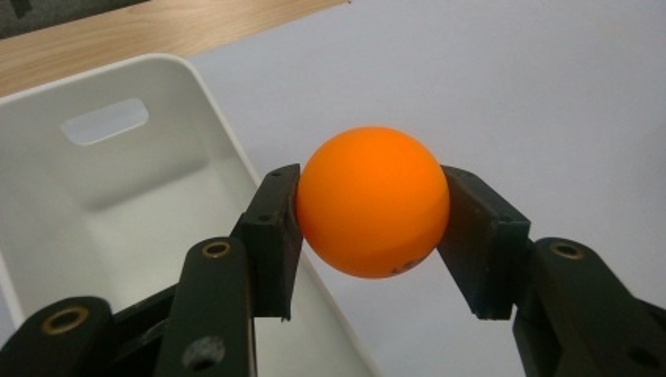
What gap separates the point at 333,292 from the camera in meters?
0.230

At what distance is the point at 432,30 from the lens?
0.348m

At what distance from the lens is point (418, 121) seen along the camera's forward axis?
298mm

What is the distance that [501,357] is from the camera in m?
0.227

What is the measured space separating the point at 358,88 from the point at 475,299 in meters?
0.252

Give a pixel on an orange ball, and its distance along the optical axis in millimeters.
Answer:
(373, 201), 84 millimeters

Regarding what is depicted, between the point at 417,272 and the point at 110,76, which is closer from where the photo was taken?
the point at 110,76

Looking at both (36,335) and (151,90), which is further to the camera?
(151,90)

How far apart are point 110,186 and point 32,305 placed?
4.11 inches

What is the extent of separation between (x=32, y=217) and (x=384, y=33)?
31.0 centimetres

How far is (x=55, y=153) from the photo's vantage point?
17.8 centimetres

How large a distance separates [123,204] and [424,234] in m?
0.217

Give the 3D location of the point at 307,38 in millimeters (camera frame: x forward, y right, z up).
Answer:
(321, -25, 142)

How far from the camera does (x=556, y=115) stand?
1.061ft

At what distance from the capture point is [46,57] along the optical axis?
29.4cm

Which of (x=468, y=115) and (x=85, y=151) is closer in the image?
(x=85, y=151)

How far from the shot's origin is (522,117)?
31.7 centimetres

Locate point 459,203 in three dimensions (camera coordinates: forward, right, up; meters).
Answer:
(0.091, 0.034, -0.004)
